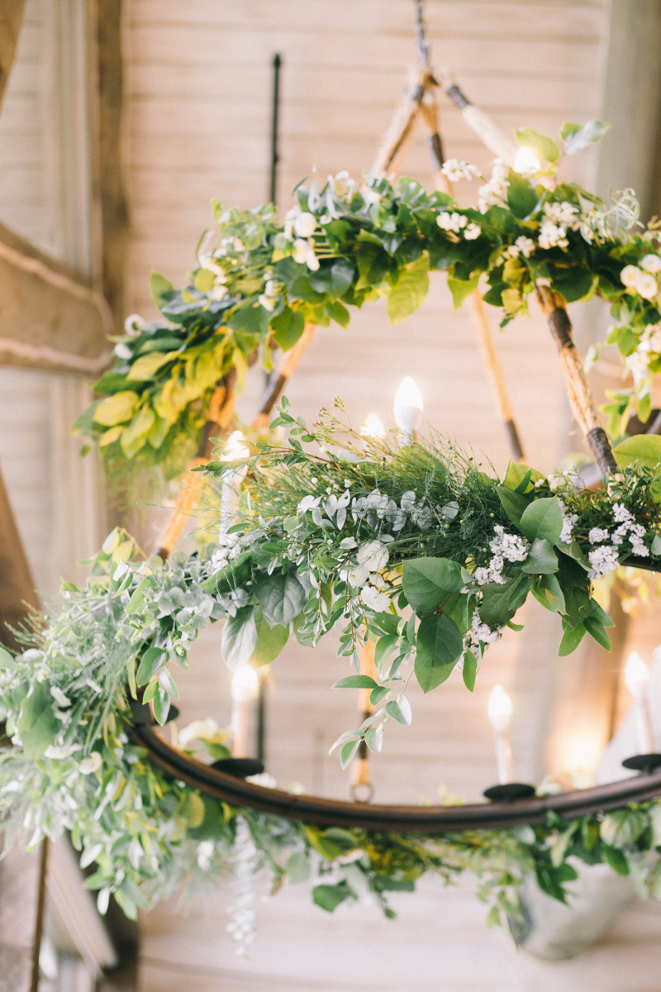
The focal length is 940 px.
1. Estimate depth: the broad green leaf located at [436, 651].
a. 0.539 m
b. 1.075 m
b
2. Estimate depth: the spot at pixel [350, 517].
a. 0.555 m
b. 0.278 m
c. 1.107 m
c
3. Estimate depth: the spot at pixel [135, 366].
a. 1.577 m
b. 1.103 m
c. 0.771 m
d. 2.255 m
a
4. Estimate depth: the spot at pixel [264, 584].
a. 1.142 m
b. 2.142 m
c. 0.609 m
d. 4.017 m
a
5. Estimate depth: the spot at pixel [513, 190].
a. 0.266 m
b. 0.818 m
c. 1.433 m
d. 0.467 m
c
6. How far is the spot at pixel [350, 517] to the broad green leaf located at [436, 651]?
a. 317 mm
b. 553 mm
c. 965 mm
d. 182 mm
d
